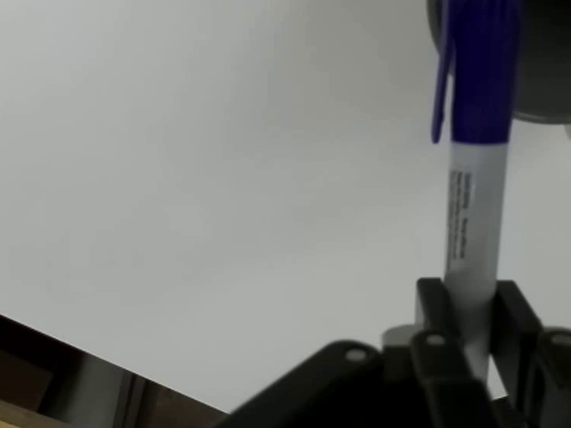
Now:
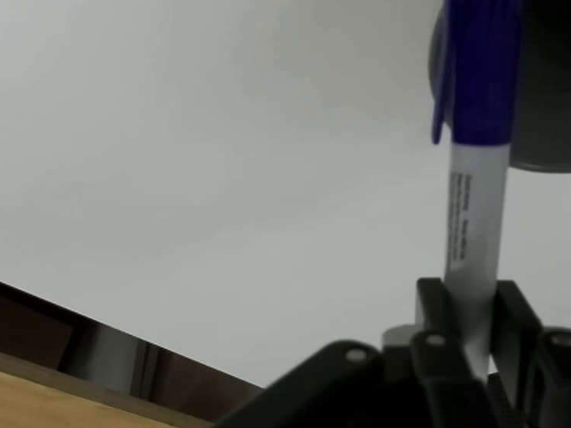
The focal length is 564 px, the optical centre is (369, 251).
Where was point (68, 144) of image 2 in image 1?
[54, 148]
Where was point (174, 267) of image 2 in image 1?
[160, 285]
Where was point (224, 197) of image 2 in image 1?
[215, 206]
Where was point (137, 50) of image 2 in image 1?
[129, 44]
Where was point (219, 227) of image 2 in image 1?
[208, 239]
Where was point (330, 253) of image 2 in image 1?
[322, 268]
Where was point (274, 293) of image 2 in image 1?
[264, 313]
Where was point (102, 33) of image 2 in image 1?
[94, 26]
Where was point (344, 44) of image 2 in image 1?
[340, 37]
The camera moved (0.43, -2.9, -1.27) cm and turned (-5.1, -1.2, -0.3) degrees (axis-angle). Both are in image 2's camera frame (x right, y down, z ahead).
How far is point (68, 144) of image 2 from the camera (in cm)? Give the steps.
In image 1: (54, 148)
Lens distortion: small
With the camera's turn undone = (54, 148) rotated by (5.1, 1.2, 0.3) degrees = (64, 95)
Parallax in y = 95 − 144 = -49 px
Pixels from centre = 95 − 251 = -156 px
Depth = (focal length × move down − pixels from centre × move ahead) / parallax = (564 × (-2.9) − (-156) × (-1.27)) / (-49) = (-1635.6 − 198.12) / (-49) = -1833.72 / (-49) = 37.4 cm
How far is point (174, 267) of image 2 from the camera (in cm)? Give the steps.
In image 1: (160, 285)
Lens distortion: small
With the camera's turn undone = (160, 285) rotated by (5.1, 1.2, 0.3) degrees = (174, 234)
Parallax in y = 234 − 267 = -33 px
Pixels from centre = 234 − 251 = -17 px
Depth = (focal length × move down − pixels from centre × move ahead) / parallax = (564 × (-2.9) − (-17) × (-1.27)) / (-33) = (-1635.6 − 21.59) / (-33) = -1657.19 / (-33) = 50.2 cm
